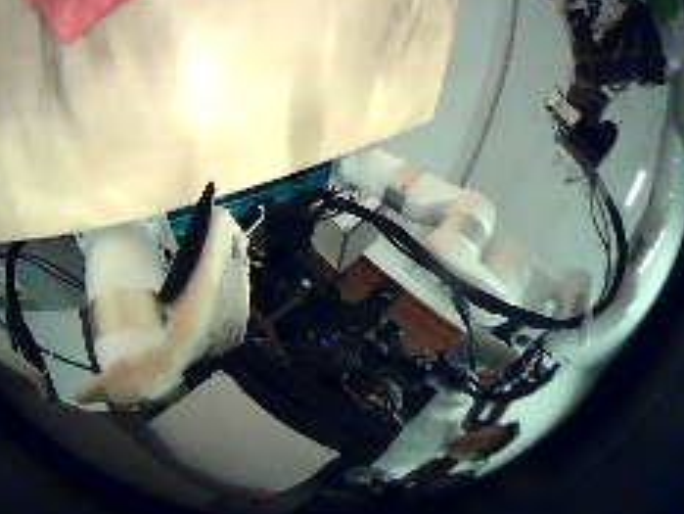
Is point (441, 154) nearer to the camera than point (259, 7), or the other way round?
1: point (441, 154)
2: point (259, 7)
2
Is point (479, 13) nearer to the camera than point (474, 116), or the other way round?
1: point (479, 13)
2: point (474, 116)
1
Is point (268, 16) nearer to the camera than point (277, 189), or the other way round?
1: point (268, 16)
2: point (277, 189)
1
